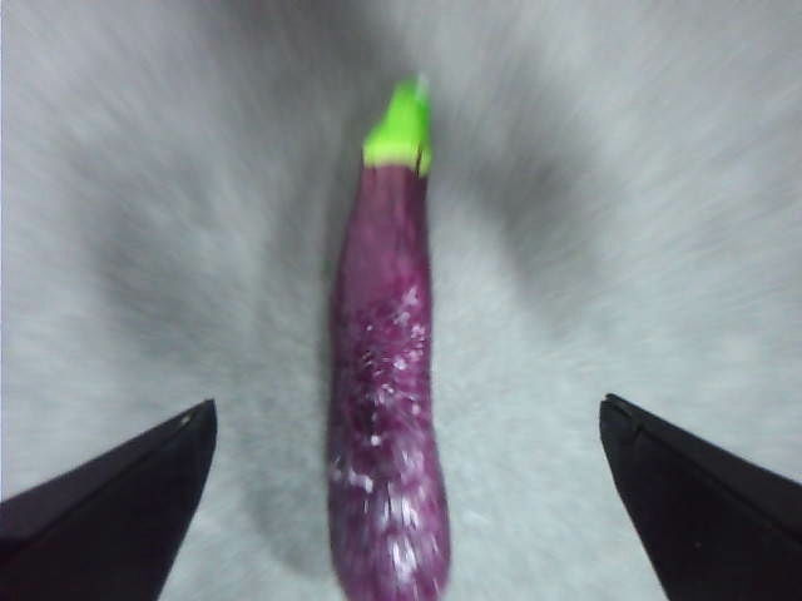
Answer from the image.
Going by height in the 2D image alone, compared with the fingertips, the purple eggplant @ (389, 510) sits lower.
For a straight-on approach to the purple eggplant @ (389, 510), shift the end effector 0.006m to the left and 0.039m down.
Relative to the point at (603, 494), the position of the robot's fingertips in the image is higher.
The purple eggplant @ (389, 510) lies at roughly 0.159m from the camera.
